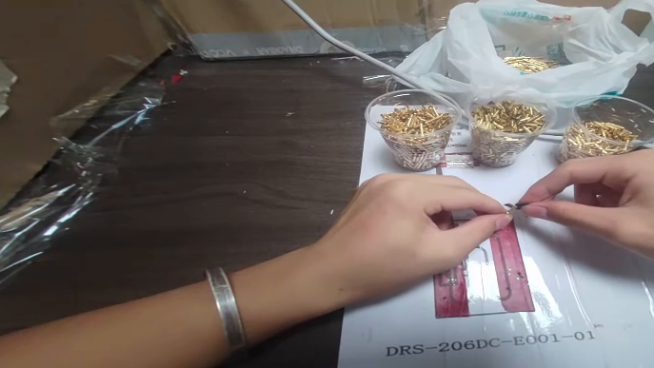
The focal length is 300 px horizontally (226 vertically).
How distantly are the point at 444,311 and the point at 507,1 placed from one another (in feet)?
1.235

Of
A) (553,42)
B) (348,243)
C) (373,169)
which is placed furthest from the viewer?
(553,42)

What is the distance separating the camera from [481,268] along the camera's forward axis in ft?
0.575

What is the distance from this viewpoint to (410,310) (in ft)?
0.575

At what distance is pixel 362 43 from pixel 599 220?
35.0 cm

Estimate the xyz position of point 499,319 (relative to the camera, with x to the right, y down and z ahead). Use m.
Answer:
(0.095, 0.108, 0.154)

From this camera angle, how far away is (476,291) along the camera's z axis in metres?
0.168

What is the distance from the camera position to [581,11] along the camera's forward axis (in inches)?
8.95

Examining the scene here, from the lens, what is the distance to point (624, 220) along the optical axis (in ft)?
0.344

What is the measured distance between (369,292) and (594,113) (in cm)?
29.0

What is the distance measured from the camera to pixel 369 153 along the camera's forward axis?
0.266 metres

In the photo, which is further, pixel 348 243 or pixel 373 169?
pixel 373 169

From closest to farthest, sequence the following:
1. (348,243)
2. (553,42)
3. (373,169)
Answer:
1. (348,243)
2. (373,169)
3. (553,42)

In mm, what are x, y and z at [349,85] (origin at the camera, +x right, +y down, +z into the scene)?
(22, -140, 335)

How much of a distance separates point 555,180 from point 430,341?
14.3cm

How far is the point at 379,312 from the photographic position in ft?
0.594

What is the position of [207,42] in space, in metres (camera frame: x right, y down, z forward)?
(-0.117, -0.200, 0.392)

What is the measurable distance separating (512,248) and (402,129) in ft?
0.450

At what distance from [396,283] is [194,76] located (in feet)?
1.209

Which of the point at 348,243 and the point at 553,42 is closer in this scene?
the point at 348,243

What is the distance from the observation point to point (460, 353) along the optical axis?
0.153 meters

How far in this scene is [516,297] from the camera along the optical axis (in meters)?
0.157
